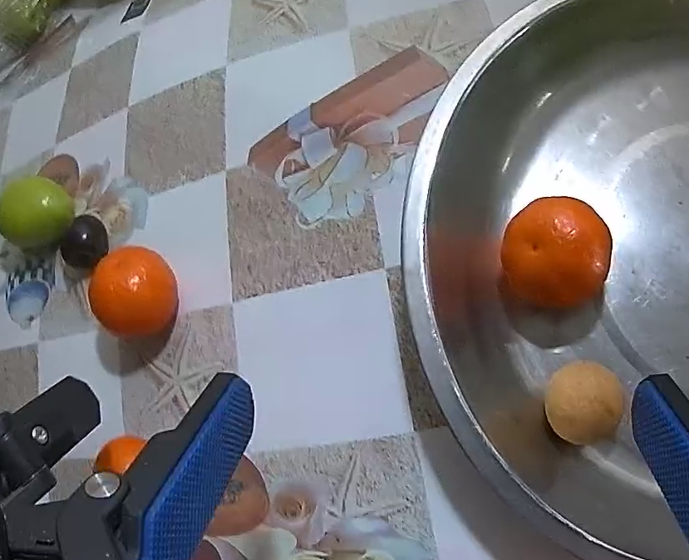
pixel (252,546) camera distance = 18.0 cm
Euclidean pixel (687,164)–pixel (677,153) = 0.6 cm
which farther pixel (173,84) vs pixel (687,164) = Pixel (173,84)
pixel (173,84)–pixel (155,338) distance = 13.5 cm
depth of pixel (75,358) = 23.3 cm
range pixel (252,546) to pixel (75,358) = 12.9 cm
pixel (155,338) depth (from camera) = 21.9 cm
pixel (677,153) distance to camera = 16.3 cm
